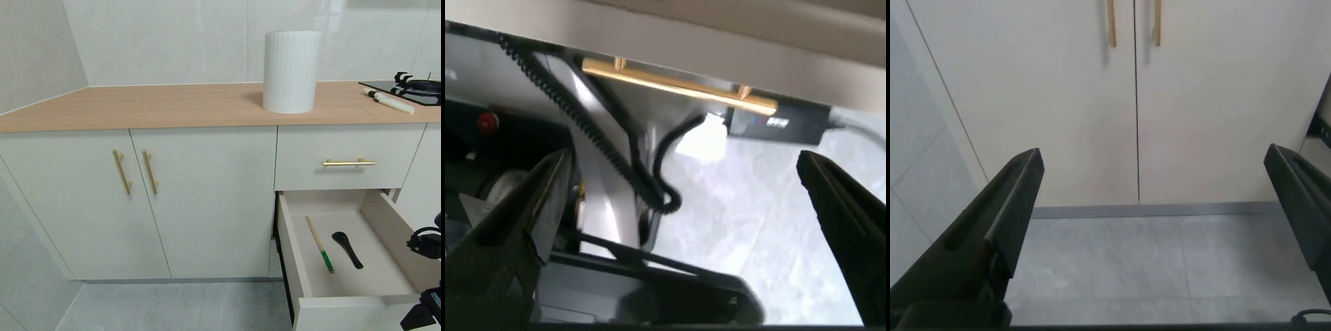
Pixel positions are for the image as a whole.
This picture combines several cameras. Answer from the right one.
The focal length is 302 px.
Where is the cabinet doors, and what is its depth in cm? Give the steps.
Pixel: (1226, 93)
Endpoints: (1138, 101), (1317, 101)
Span in the image = 1317 - 1138 = 179 px
True span ≈ 39.1 cm
Depth = focal length × true span / span in the image = 302 × 39.1 / 179 = 66.0 cm
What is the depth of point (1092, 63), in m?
0.58
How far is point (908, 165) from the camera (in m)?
0.55
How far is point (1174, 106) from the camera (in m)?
0.65
